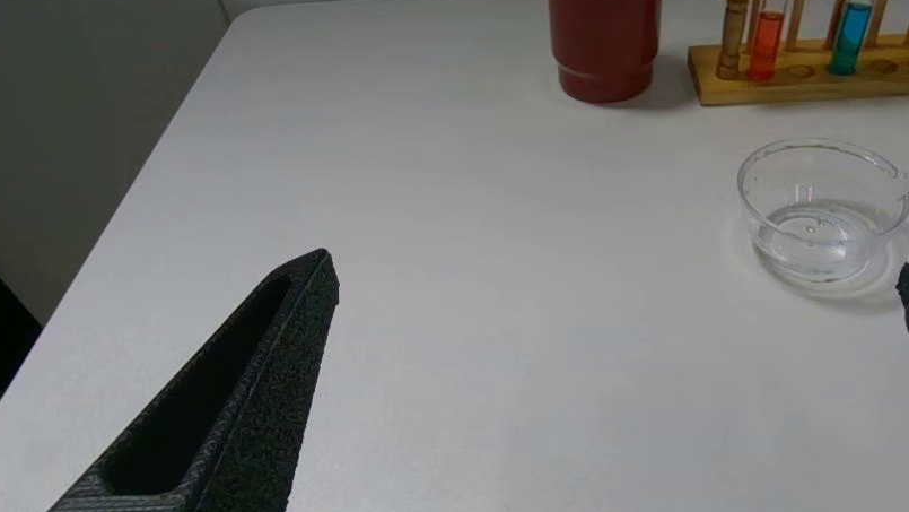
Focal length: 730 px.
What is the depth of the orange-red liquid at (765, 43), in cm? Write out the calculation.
Physical size ≈ 4.5 cm
Opposite edges: (760, 79), (770, 11)
Apparent size = √((770 − 760)² + (79 − 11)²) = 69 px
Depth = focal length × physical size / apparent size = 730 × 4.5 / 69 = 47.6 cm
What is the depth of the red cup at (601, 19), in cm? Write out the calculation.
Physical size ≈ 7.4 cm
Opposite edges: (550, 19), (660, 19)
Apparent size = 660 − 550 = 110 px
Depth = focal length × physical size / apparent size = 730 × 7.4 / 110 = 49.1 cm
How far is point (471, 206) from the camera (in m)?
0.452
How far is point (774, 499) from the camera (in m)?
0.304
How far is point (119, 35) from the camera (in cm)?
70.0
